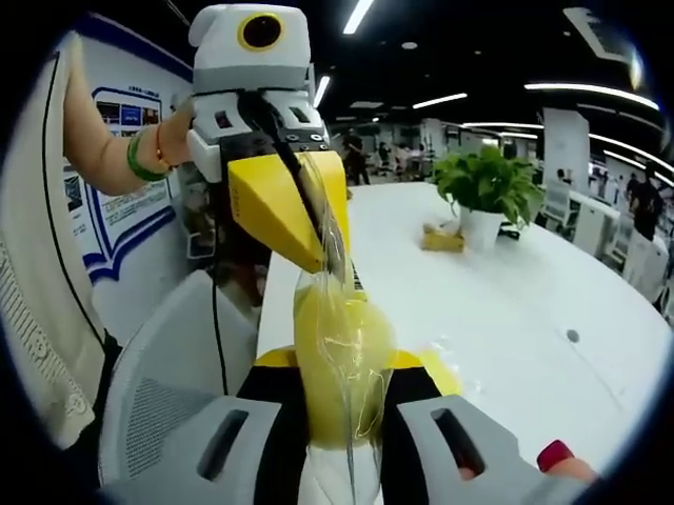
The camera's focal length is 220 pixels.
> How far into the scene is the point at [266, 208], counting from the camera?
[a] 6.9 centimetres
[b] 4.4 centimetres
[a] 6.9 centimetres
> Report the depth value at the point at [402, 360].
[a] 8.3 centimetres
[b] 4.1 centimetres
[a] 8.3 centimetres
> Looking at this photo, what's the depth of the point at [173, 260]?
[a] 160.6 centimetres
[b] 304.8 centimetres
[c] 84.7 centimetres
[a] 160.6 centimetres
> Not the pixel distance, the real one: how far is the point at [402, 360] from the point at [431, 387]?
2.0 centimetres.
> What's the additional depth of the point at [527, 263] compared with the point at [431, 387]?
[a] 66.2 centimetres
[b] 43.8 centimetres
[b] 43.8 centimetres
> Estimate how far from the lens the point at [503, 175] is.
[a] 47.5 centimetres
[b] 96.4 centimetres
[a] 47.5 centimetres
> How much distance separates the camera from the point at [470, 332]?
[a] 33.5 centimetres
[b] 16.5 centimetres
[a] 33.5 centimetres
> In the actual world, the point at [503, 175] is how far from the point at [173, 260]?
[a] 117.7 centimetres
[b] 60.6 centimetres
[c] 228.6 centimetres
[c] 228.6 centimetres
